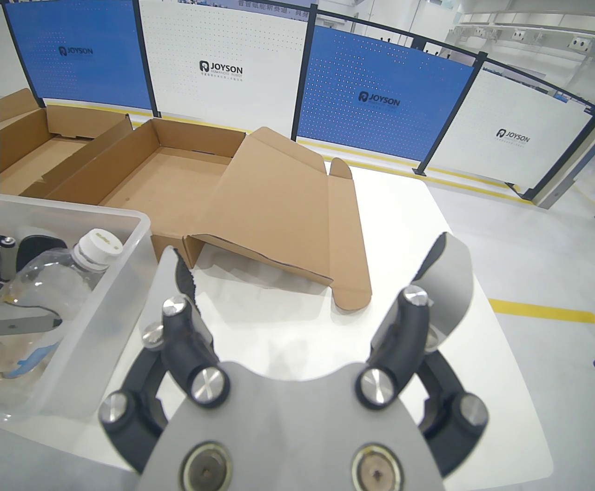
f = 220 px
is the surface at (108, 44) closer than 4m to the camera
yes
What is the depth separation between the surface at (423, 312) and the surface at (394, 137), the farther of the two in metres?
2.13m
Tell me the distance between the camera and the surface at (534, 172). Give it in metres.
2.20m
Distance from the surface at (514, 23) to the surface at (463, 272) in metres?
3.77m
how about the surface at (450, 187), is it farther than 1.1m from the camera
yes
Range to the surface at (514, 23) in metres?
2.03m
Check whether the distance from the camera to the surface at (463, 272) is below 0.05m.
no
